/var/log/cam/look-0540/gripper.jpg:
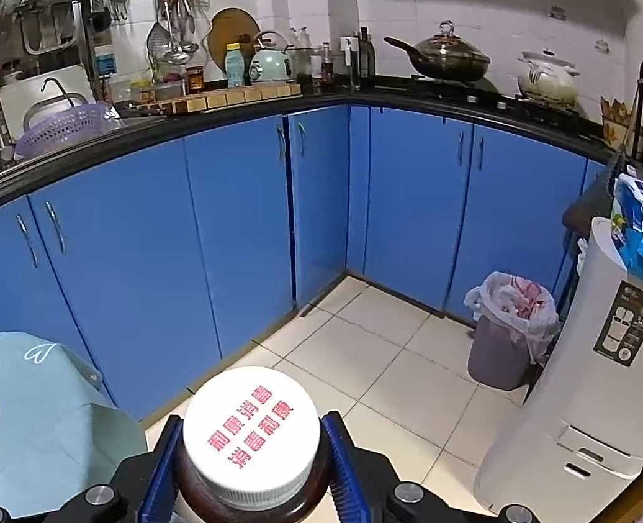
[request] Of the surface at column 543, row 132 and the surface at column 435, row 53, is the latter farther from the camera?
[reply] Yes
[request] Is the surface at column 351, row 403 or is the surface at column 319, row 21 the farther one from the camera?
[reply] The surface at column 319, row 21
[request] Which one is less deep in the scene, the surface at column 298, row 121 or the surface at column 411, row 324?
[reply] The surface at column 298, row 121
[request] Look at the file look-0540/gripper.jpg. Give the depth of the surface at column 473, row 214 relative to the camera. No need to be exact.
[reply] 1.2 m
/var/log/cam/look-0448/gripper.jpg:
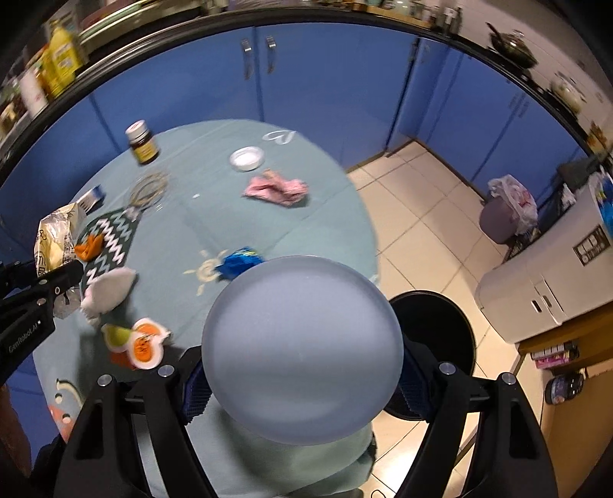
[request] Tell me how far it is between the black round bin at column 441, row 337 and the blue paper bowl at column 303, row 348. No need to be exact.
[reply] 0.5 m
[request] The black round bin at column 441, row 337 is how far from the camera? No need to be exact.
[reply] 0.4 m
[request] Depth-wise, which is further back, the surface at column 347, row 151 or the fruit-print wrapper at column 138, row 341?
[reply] The surface at column 347, row 151
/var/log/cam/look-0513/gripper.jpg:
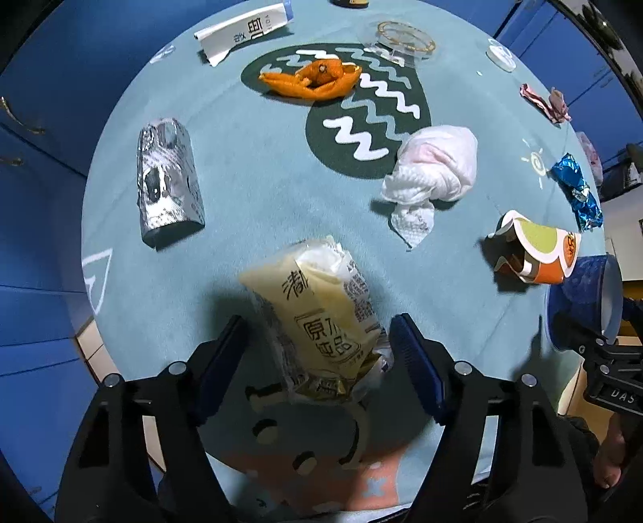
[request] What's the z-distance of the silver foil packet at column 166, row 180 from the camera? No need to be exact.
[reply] 0.1 m
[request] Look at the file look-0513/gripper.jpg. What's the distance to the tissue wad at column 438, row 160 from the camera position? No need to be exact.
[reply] 0.1 m
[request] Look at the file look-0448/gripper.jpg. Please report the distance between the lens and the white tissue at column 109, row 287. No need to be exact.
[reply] 0.2 m
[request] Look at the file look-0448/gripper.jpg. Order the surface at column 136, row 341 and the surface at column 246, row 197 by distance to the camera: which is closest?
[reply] The surface at column 136, row 341
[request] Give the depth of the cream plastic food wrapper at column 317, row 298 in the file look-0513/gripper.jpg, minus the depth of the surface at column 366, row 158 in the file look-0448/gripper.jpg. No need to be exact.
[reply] -1.0 m
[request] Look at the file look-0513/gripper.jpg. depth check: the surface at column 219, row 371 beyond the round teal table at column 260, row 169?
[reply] No
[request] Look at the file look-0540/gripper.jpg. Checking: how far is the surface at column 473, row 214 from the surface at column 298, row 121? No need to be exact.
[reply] 0.6 m
